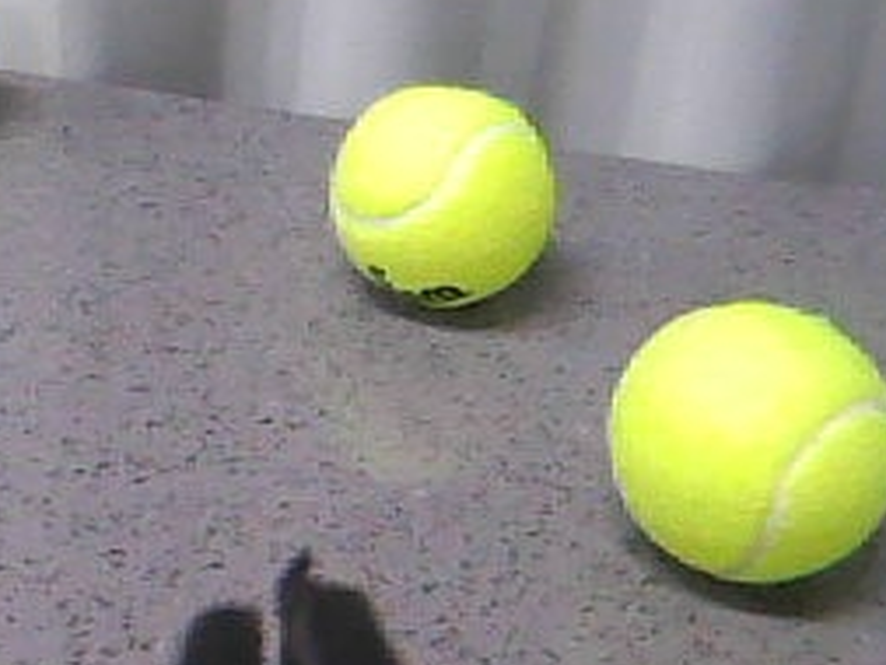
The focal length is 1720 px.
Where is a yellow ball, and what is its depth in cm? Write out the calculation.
Location: (758, 425)
Opposite edges: (756, 302), (756, 582)
Size in pixels = 582 - 302 = 280 px
Physical size ~ 6.5 cm
Distance = focal length * physical size / size in pixels = 1720 * 6.5 / 280 = 39.9 cm
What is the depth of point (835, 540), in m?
0.40
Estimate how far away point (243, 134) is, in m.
0.63
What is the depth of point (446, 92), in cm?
51.7
